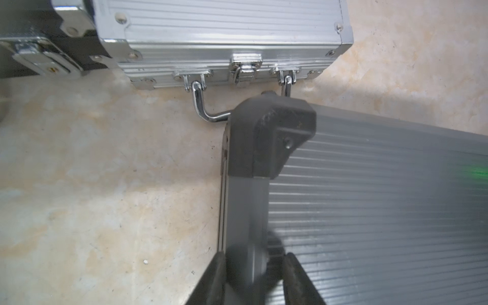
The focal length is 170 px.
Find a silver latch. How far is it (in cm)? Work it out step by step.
Pixel: (246, 62)
Edges: (230, 70), (258, 70)
Apparent size = 258 - 230 = 28 px
True size: about 2.5 cm
Distance from the camera = focal length * true size / apparent size = 170 * 2.5 / 28 = 15.2 cm
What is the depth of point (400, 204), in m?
0.14
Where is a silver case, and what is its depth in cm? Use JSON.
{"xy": [166, 39], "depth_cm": 11.4}
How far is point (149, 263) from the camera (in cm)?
15.8
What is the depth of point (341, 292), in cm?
11.2
